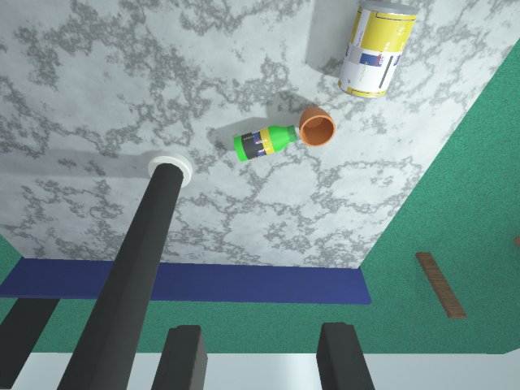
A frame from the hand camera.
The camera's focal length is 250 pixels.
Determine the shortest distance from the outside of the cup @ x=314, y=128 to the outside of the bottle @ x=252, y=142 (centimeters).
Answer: Approximately 0.7 cm.
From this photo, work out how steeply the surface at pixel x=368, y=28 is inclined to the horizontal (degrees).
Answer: Approximately 49 deg.
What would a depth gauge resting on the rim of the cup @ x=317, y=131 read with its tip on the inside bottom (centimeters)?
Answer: Approximately 4.8 cm.
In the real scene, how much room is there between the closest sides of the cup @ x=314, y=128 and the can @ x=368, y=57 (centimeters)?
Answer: Approximately 4.3 cm.
